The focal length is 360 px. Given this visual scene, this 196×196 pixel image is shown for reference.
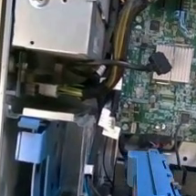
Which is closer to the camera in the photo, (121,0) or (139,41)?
(121,0)

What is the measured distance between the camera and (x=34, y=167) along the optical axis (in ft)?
1.134

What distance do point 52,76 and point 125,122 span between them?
105mm

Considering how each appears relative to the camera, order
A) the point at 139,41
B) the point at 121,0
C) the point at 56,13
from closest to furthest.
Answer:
1. the point at 56,13
2. the point at 121,0
3. the point at 139,41

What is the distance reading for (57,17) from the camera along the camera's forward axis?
301 millimetres

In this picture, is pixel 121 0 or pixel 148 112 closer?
pixel 121 0

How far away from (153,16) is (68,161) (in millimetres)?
208

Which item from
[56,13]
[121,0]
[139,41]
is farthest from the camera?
[139,41]

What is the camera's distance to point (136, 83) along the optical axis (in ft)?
1.468

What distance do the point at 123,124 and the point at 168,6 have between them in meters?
0.154

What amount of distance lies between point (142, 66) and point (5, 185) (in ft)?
0.590

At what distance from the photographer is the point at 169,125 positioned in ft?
1.466

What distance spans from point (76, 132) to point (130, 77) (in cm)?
9.6

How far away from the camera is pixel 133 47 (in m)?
0.445

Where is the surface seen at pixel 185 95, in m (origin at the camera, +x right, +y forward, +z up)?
(0.110, 0.443, 0.003)

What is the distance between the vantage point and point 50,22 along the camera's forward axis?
302 mm

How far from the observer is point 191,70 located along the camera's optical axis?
44.1cm

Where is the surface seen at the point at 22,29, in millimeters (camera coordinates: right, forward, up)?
(-61, 304, 55)

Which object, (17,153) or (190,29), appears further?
(190,29)

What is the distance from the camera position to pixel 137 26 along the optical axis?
44.3 centimetres

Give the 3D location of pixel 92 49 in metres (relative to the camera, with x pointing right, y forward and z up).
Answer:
(-0.004, 0.335, 0.044)

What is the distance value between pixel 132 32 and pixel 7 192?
235mm

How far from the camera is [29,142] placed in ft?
1.044
